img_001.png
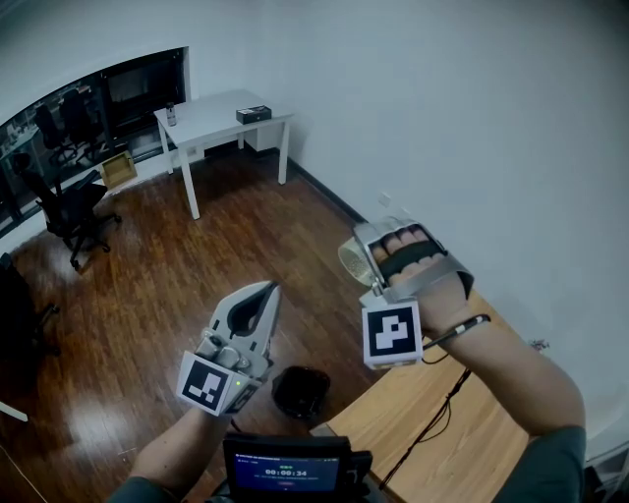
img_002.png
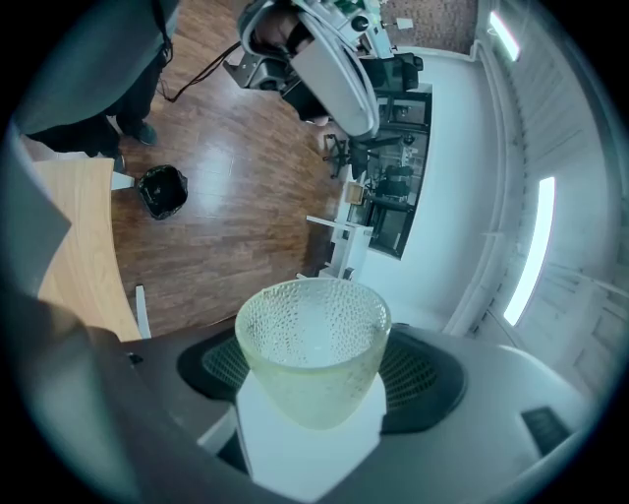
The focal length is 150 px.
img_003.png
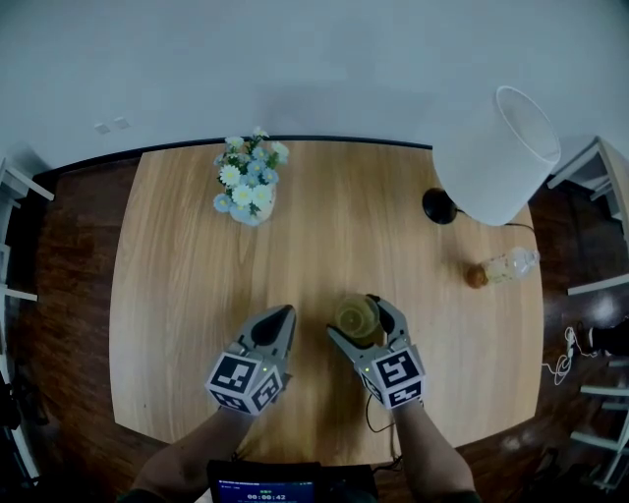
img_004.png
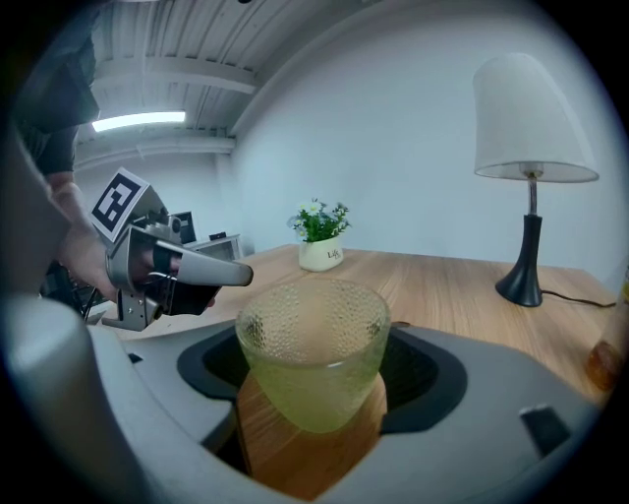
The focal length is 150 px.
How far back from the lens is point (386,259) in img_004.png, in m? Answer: Around 0.32 m
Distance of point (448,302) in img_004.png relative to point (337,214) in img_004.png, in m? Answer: Around 0.26 m
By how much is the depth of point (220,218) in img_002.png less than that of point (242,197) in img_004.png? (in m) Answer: 0.94 m
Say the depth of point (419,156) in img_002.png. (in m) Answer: Around 1.75 m
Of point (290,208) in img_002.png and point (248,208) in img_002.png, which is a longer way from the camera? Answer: Point (290,208) in img_002.png
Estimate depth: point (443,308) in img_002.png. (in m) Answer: Around 1.56 m
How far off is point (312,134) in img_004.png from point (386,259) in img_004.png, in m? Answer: Around 1.02 m
